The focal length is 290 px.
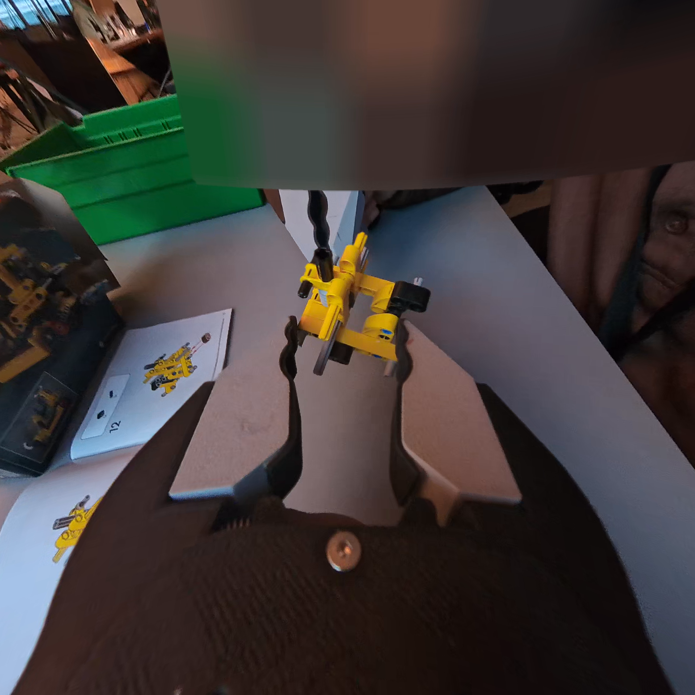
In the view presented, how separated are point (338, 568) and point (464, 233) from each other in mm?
311

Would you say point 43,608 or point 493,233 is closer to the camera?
point 43,608

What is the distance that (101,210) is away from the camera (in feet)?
1.179

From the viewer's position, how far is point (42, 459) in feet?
0.646

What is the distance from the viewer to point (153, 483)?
6.4cm

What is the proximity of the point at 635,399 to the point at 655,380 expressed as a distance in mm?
21

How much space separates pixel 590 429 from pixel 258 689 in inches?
7.73

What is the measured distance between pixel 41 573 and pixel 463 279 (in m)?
0.322

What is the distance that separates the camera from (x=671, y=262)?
17.3 centimetres

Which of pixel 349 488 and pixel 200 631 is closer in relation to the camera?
pixel 200 631

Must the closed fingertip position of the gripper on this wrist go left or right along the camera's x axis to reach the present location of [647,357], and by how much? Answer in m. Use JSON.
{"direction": "right", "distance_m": 0.188}

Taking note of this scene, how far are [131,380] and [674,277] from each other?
377mm

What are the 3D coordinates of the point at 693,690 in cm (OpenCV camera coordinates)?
(12.5, 12.4, 10.6)

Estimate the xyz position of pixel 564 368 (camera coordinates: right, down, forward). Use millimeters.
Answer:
(141, 14, 189)

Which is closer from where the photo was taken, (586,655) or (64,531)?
(586,655)

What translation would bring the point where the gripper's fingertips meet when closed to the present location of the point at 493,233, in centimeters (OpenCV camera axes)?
(14.5, -9.8, 13.6)

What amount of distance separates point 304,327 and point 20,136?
5.757 m

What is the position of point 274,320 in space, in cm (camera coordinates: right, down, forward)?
(-6.4, -2.4, 25.7)

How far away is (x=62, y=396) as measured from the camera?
215mm

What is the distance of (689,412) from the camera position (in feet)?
0.516

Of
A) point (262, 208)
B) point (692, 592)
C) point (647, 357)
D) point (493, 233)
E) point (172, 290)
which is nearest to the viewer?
point (692, 592)

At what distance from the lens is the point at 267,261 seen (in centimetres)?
31.5

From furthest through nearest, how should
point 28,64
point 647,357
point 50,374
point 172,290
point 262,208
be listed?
point 28,64 → point 262,208 → point 172,290 → point 50,374 → point 647,357

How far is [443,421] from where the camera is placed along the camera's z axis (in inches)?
3.10

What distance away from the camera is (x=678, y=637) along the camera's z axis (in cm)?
11.3

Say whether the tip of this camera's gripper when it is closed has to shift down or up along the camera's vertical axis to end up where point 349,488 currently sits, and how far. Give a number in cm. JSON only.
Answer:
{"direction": "down", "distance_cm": 9.4}

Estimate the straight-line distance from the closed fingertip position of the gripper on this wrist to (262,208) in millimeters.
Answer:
316
